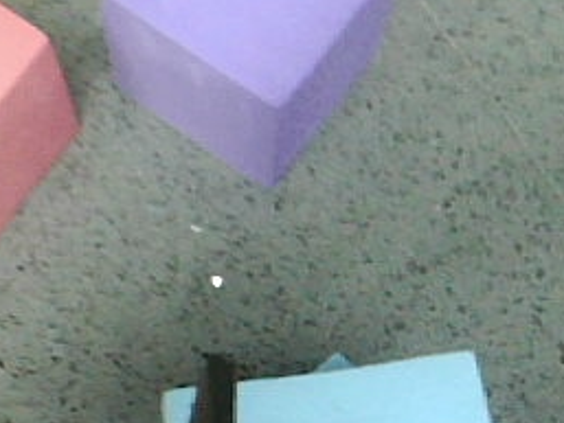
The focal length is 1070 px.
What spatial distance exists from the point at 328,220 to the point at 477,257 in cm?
4.6

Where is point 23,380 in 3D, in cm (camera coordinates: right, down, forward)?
(-7.5, 4.9, 30.7)

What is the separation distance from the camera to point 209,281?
12.65 inches

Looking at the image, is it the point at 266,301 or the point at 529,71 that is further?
the point at 529,71

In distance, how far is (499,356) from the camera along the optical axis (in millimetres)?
319

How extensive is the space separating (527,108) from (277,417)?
188 millimetres

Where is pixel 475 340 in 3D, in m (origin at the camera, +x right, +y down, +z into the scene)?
(0.056, 0.038, 0.320)

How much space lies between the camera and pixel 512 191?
1.106 feet

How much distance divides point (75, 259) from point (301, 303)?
0.069 m

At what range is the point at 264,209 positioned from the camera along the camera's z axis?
0.330m

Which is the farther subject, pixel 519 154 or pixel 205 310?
pixel 519 154

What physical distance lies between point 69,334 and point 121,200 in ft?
0.147

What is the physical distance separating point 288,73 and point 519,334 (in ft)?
0.352

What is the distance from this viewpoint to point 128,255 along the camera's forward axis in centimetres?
32.2

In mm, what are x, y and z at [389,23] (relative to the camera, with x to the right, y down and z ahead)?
(34, -60, 355)

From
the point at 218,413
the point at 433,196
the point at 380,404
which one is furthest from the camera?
the point at 433,196

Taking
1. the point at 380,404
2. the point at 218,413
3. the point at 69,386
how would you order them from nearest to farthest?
1. the point at 218,413
2. the point at 380,404
3. the point at 69,386

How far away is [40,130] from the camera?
304mm

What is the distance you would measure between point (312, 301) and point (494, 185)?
67 millimetres

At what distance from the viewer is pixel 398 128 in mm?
343

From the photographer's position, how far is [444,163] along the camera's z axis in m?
0.339

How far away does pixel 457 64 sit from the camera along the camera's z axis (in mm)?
351

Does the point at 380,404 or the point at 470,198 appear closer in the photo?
the point at 380,404
